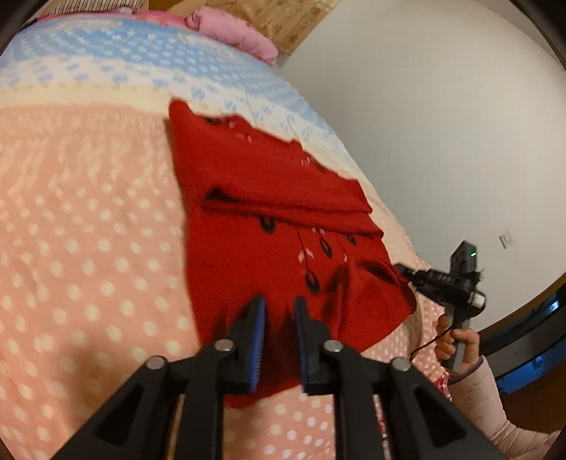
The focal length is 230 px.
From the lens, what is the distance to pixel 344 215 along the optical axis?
1.045 ft

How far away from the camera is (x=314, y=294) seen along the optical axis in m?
0.193

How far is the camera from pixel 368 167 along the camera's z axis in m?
1.434

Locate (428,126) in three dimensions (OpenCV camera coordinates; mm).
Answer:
(926, -677, 1096)

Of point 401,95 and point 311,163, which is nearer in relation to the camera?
point 311,163

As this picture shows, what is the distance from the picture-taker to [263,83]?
1.936 feet

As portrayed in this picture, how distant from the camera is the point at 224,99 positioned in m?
0.335

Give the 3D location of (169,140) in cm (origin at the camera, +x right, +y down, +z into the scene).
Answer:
(-11.7, -9.5, 19.9)

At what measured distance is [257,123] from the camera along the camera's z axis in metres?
0.359

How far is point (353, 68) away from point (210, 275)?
1991 mm

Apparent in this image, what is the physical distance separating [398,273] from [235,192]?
0.264 meters

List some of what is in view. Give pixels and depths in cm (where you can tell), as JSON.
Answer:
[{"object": "red sweater", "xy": [270, 215], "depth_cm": 21.3}, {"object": "pale padded sleeve", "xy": [482, 406]}, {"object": "pink polka-dot bedspread", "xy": [75, 252]}]

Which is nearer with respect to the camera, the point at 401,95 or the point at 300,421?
the point at 300,421

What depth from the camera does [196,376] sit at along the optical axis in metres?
0.057

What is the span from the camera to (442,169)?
3.497 feet

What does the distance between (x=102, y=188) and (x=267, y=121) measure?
33.5 cm

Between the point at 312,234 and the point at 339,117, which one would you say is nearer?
the point at 312,234

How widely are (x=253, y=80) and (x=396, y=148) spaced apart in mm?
1109
